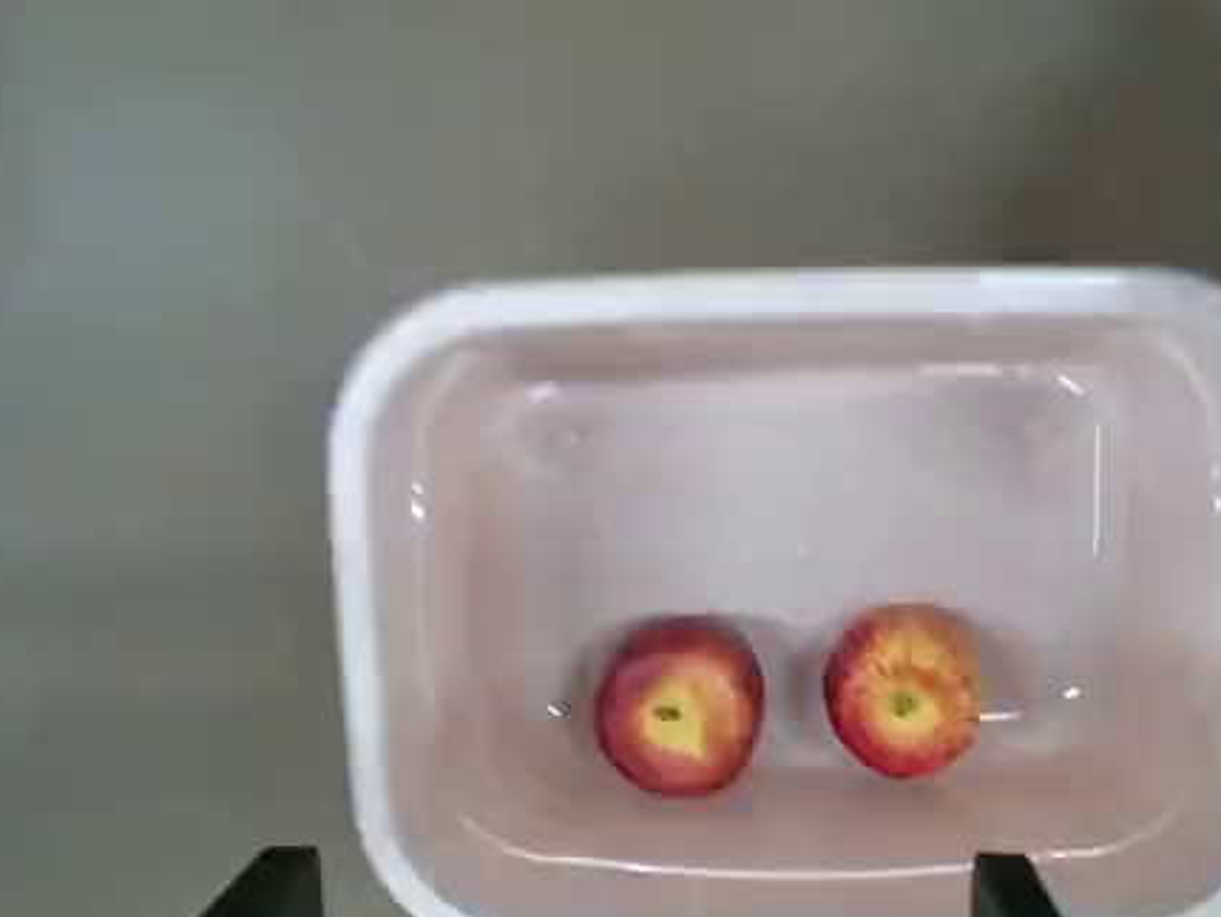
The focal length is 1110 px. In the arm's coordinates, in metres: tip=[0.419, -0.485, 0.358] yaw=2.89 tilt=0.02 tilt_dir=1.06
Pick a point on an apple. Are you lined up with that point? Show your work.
Apple: pixel (680, 705)
Where the gripper would land: (710, 510)
Gap right in the picture ≈ -0.011 m
Gap up in the picture ≈ -0.072 m
Picture right, in the arm's axes = (cos(yaw), sin(yaw)) = (cos(2.89), sin(2.89)) = (-0.969, 0.249)
Picture up, in the arm's axes = (-sin(yaw), cos(yaw)) = (-0.249, -0.969)
Move = gap right * picture right + gap up * picture up = -0.011 * (-0.969, 0.249) + (-0.072) * (-0.249, -0.969) = (0.029, 0.067) m
Target = tip + move = (0.419, -0.485) + (0.029, 0.067) = (0.448, -0.418) m
Distance to move = sqrt(0.029^2 + 0.067^2) = 0.073 m
Lined up (within 0.02 m)? 0.073 >= 0.02, so no
